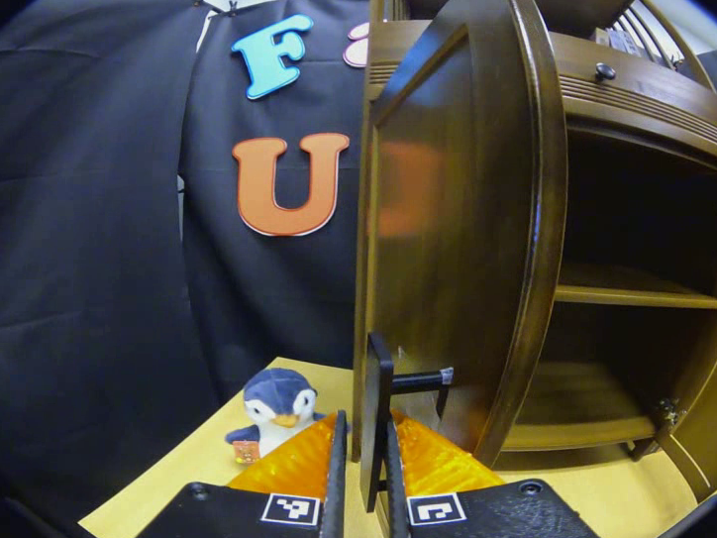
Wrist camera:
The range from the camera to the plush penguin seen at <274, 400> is 33.8 cm.
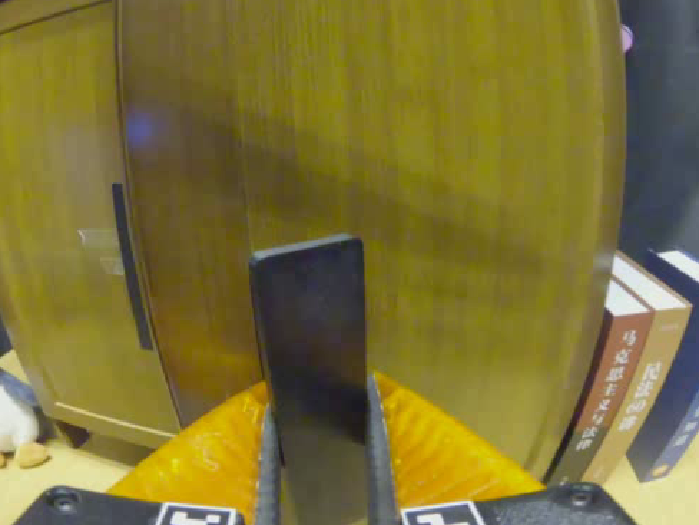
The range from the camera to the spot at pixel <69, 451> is 50.8 cm.
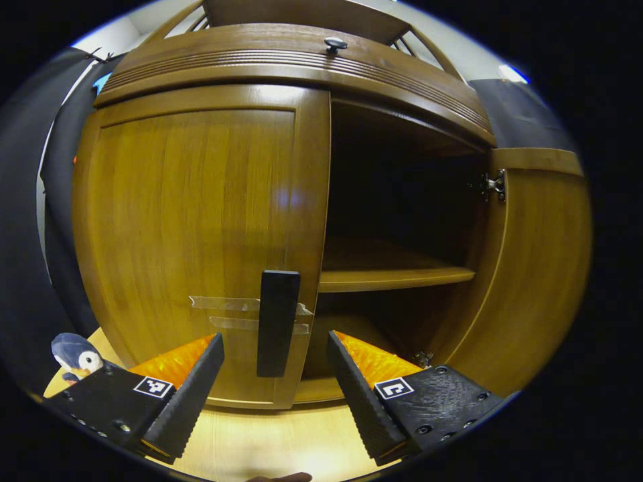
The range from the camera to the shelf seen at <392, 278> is 23.6 cm.
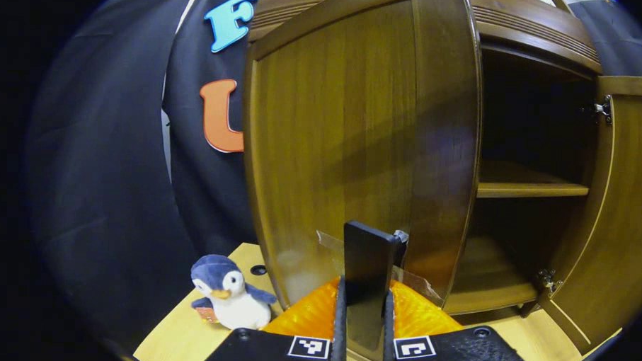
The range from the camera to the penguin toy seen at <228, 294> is 31.5 cm.
